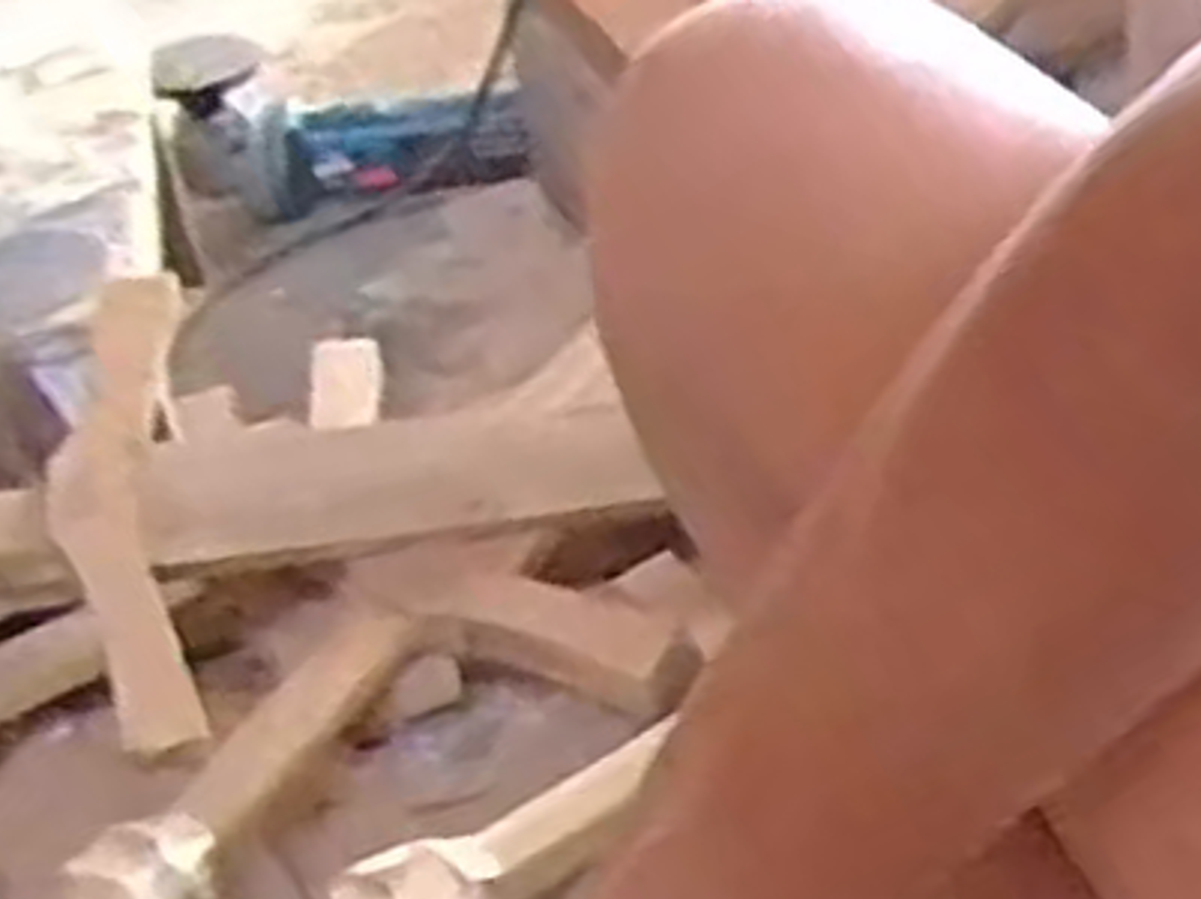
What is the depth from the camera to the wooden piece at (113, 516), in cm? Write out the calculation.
Edges: (113, 275), (143, 758)
Actual size parallel to the image plane: about 20.7 cm
Size in the image = sqrt((143 - 113)^2 + (758 - 275)^2) = 484 px
Focal length: about 1990 px
Depth = focal length * actual size / size in the image = 1990 * 20.7 / 484 = 85.1 cm
